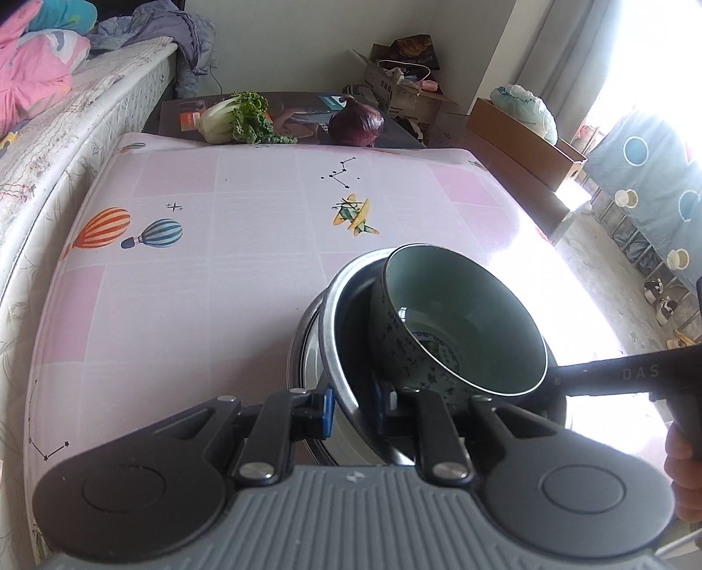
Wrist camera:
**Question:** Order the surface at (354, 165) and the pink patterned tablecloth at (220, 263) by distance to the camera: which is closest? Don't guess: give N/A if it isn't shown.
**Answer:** The pink patterned tablecloth at (220, 263).

